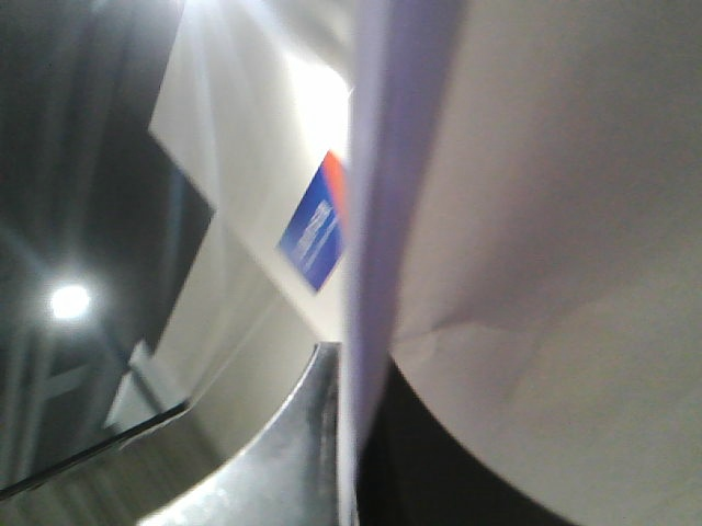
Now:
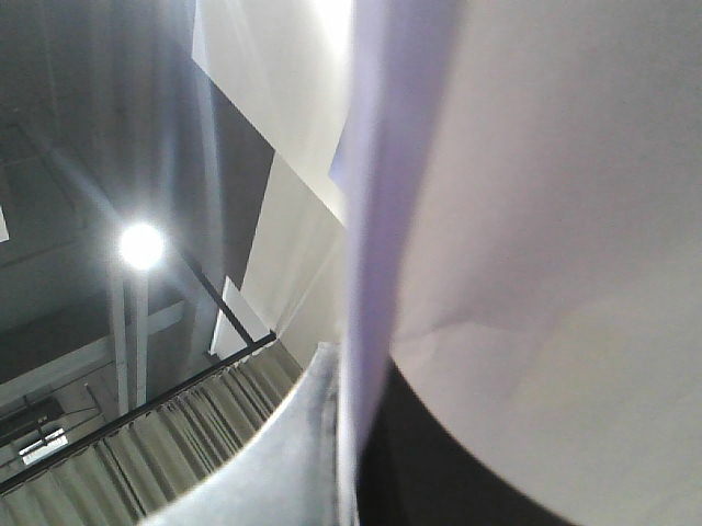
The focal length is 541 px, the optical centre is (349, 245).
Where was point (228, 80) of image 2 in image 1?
[186, 150]
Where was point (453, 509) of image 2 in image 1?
on the gripper
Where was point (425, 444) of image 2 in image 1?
on the gripper
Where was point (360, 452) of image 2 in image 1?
on the gripper
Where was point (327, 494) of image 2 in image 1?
on the gripper
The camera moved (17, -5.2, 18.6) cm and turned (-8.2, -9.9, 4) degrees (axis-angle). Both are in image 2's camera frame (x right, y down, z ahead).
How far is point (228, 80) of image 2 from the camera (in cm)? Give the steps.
Same point in image 1: (186, 150)
Lens distortion: small
Corrected for the turn = (186, 150) rotated by (8.2, 9.9, -4) degrees = (271, 81)
Parallax in x = 271 - 228 = 43 px
Pixels from centre = 271 - 349 = -78 px
Depth = (focal length * move right - pixels from centre * move ahead) / parallax = (541 * 17 - (-78) * 18.6) / 43 = (9197 - (-1450.8)) / 43 = 10647.8 / 43 = 247.6 cm
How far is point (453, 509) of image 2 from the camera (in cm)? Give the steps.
Same point in image 1: it moves with the camera, so can't triangulate
Depth by eye ≈ 6.3 cm
